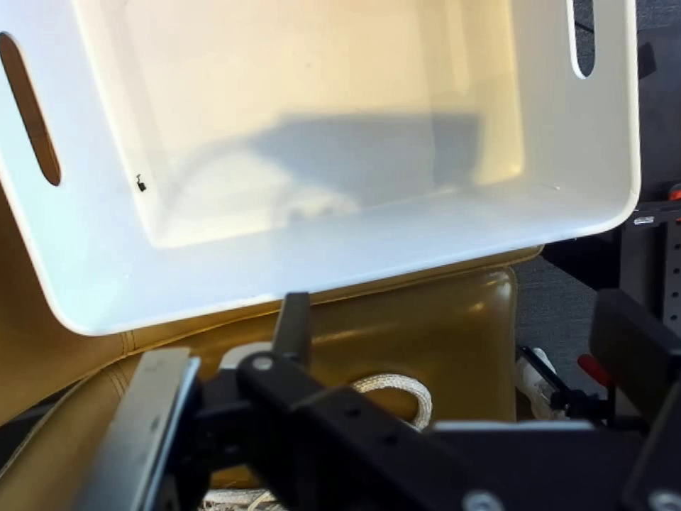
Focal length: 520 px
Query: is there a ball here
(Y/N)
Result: N
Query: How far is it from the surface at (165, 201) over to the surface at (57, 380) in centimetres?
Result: 17.0 centimetres
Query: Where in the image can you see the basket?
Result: (247, 283)
